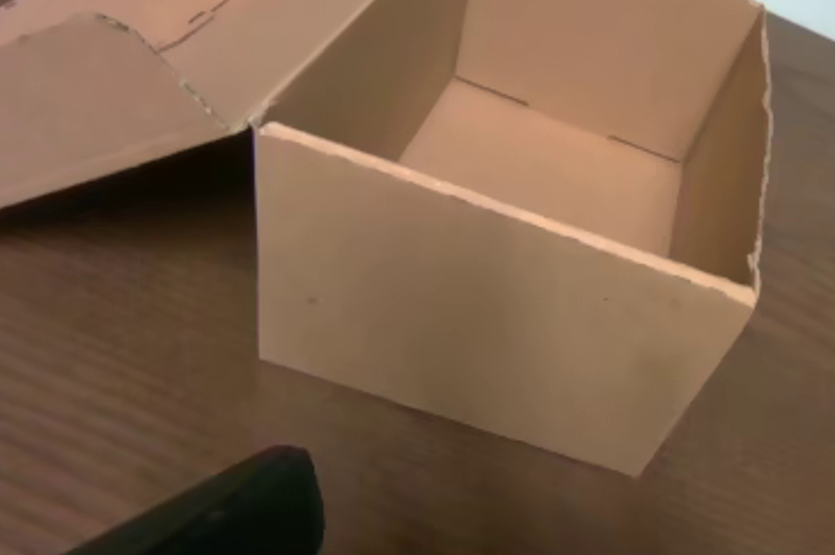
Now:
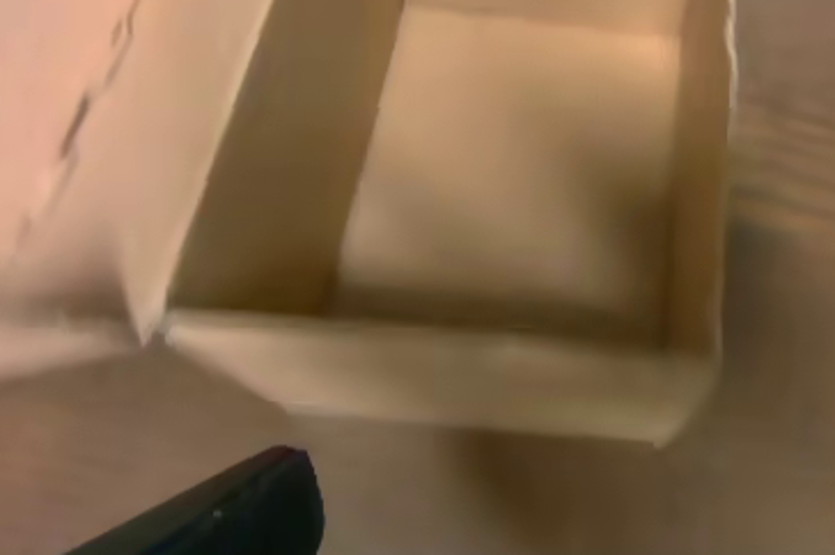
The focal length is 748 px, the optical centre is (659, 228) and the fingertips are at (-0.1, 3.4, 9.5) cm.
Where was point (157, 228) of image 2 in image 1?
[259, 78]
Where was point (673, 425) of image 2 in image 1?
[665, 432]
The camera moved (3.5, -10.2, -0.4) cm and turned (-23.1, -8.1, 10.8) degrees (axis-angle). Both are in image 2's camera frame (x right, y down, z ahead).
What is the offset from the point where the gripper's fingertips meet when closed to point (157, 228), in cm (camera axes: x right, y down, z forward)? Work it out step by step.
In image 1: (259, 78)
Lens distortion: small
With the camera's turn undone = (259, 78) rotated by (23.1, 8.1, -10.8) degrees = (286, -176)
Parallax in y = -176 − 228 = -404 px
Pixels from centre = -176 − 228 = -404 px
Depth = (focal length × move down − pixels from centre × move ahead) ÷ parallax = (748 × (-10.2) − (-404) × (-0.4)) ÷ (-404) = (-7629.6 − 161.6) ÷ (-404) = -7791.2 ÷ (-404) = 19.3 cm
Right of the camera = (x − centre x) × depth ÷ focal length = (157 − 659) × 19.3 ÷ 748 = -13.0 cm
Down from the camera = (y − centre y) × depth ÷ focal length = (228 − 228) × 19.3 ÷ 748 = 0.0 cm
From the fingertips = (right, down, depth) − fingertips = (-13.0, 0.0, 19.3) − (-0.1, 3.4, 9.5) = (-12.9, -3.4, 9.8) cm
Between the fingers? no
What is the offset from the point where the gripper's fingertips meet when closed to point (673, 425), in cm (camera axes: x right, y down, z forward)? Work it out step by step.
In image 1: (665, 432)
Lens distortion: small
With the camera's turn undone = (665, 432) rotated by (23.1, 8.1, -10.8) degrees = (780, 112)
Parallax in y = 112 − 425 = -313 px
Pixels from centre = 112 − 228 = -116 px
Depth = (focal length × move down − pixels from centre × move ahead) ÷ parallax = (748 × (-10.2) − (-116) × (-0.4)) ÷ (-313) = (-7629.6 − 46.4) ÷ (-313) = -7676 ÷ (-313) = 24.5 cm
Right of the camera = (x − centre x) × depth ÷ focal length = (673 − 659) × 24.5 ÷ 748 = 0.5 cm
Down from the camera = (y − centre y) × depth ÷ focal length = (425 − 228) × 24.5 ÷ 748 = 6.5 cm
From the fingertips = (right, down, depth) − fingertips = (0.5, 6.5, 24.5) − (-0.1, 3.4, 9.5) = (0.6, 3.1, 15.0) cm
Between the fingers? no
